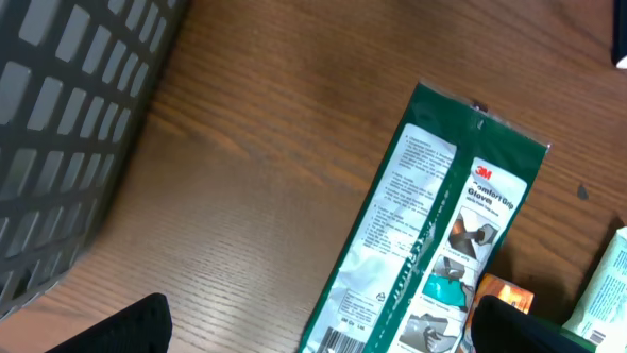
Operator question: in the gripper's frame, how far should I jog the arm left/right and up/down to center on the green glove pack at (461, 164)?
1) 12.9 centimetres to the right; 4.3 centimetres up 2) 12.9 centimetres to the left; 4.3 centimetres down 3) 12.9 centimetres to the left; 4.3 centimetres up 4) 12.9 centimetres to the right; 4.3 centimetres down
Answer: 4) 12.9 centimetres to the right; 4.3 centimetres down
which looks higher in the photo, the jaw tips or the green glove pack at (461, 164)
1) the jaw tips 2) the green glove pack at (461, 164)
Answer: 2) the green glove pack at (461, 164)
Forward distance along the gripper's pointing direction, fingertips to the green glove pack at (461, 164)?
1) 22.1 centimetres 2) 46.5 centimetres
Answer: 1) 22.1 centimetres
